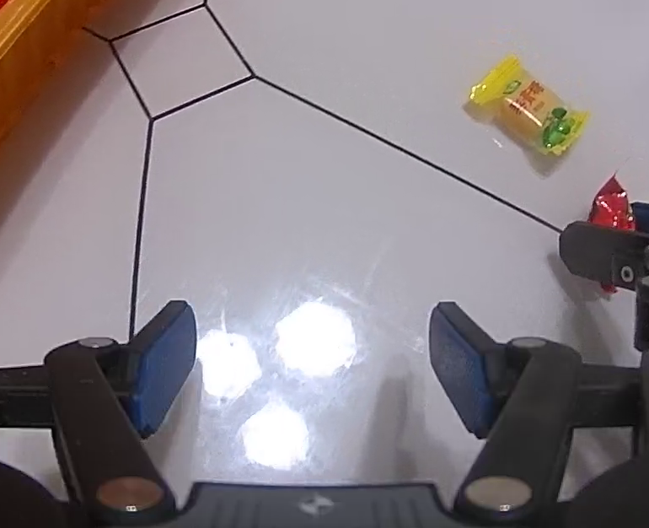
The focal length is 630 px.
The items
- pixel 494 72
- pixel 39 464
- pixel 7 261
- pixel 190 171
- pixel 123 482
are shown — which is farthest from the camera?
pixel 494 72

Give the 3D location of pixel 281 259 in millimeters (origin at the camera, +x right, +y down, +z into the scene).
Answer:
(-15, -2, 212)

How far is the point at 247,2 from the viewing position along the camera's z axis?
9.91 inches

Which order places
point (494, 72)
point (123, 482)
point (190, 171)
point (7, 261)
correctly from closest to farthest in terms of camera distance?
1. point (123, 482)
2. point (7, 261)
3. point (190, 171)
4. point (494, 72)

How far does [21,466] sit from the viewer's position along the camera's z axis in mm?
172

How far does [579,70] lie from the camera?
10.40 inches

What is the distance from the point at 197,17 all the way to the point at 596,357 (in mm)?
209

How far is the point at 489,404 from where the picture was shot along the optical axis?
10.6cm

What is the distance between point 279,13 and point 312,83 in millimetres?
40

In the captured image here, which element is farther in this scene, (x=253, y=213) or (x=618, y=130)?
(x=618, y=130)

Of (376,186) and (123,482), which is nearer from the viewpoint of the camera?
(123,482)

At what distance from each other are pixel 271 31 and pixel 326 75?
3.1cm

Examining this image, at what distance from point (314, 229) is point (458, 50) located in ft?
0.357

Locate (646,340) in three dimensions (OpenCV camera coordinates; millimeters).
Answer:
(86, 23, 153)

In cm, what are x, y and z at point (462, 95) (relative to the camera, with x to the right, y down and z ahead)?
(5.7, -6.8, 24.8)

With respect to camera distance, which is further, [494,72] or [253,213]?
[494,72]

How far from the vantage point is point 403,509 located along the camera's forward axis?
0.063m

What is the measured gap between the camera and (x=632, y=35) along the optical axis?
0.915 ft

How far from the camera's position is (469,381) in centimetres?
11.6

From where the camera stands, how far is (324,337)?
0.204 m

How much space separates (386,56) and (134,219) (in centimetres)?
12.3

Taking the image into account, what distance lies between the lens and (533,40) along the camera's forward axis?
0.874ft

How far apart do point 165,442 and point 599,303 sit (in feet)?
0.527
